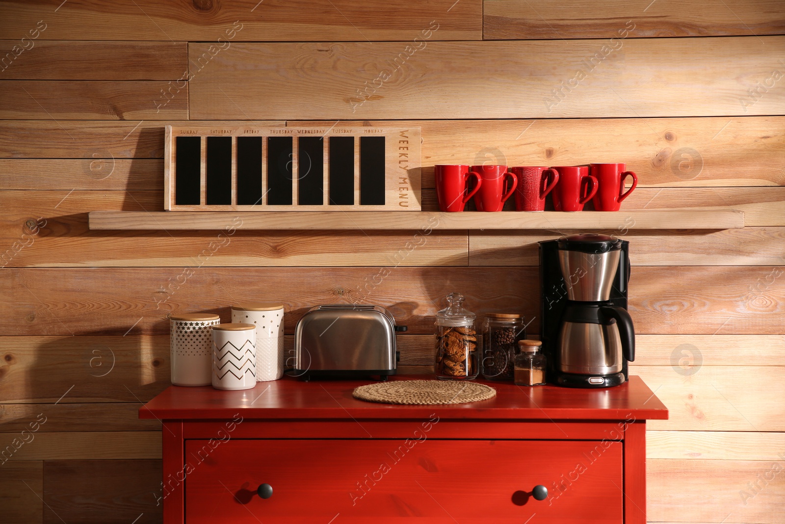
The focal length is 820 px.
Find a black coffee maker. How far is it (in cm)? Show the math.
Location: (587, 310)
Edges: (582, 235), (589, 387)
Apparent span = sqrt((589 - 582)^2 + (387 - 235)^2) = 152 px
Actual span ≈ 33.8 cm
Depth = focal length * actual span / apparent span = 820 * 33.8 / 152 = 182.3 cm
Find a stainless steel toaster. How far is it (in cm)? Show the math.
Location: (346, 342)
Edges: (294, 345), (405, 330)
Apparent span = sqrt((405 - 294)^2 + (345 - 330)^2) = 112 px
Actual span ≈ 25.8 cm
Depth = focal length * actual span / apparent span = 820 * 25.8 / 112 = 188.9 cm
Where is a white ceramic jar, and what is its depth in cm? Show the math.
Location: (265, 336)
Edges: (256, 302), (275, 379)
Apparent span = sqrt((275 - 256)^2 + (379 - 302)^2) = 79 px
Actual span ≈ 18.4 cm
Depth = focal length * actual span / apparent span = 820 * 18.4 / 79 = 191.0 cm
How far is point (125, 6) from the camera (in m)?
2.026
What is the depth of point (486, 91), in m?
2.019
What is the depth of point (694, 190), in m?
2.006
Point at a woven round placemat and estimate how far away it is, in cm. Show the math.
Location: (424, 391)
Edges: (352, 393), (494, 391)
Apparent span = sqrt((494 - 352)^2 + (393 - 391)^2) = 142 px
Actual span ≈ 30.8 cm
Depth = focal length * actual span / apparent span = 820 * 30.8 / 142 = 177.9 cm
